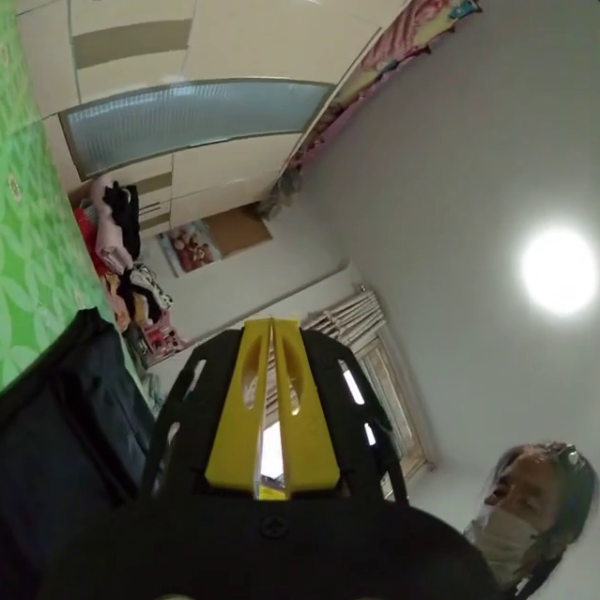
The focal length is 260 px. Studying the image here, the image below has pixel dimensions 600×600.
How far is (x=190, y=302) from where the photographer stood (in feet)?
7.003

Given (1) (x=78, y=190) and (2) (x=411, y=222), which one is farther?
(2) (x=411, y=222)

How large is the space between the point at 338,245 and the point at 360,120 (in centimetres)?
130.4

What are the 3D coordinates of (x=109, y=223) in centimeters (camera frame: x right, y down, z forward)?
(-84.4, -36.8, 96.9)

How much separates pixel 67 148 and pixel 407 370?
327.1cm

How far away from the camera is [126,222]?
1059 mm

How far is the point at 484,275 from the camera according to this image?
1.759 meters

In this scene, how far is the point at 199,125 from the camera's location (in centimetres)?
112.7

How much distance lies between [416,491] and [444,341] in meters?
1.990

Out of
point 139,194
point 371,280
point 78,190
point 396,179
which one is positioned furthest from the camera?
point 371,280

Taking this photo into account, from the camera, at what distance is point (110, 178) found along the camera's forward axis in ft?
3.391

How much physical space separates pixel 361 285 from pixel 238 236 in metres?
1.367

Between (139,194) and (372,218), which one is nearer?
(139,194)

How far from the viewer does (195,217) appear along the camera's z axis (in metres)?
2.036

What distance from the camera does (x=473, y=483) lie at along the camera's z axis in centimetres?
227.3

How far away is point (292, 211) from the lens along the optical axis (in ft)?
9.292

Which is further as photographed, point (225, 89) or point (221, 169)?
point (221, 169)

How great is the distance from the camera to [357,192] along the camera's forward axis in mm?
2340

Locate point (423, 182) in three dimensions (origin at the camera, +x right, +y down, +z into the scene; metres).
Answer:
(0.949, -0.892, 1.820)

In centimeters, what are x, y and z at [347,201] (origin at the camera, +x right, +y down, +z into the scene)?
(47.9, -95.3, 248.2)

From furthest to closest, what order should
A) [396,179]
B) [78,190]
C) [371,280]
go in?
[371,280] > [396,179] > [78,190]

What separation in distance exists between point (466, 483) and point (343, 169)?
3.655 metres

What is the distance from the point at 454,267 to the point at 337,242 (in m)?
1.275
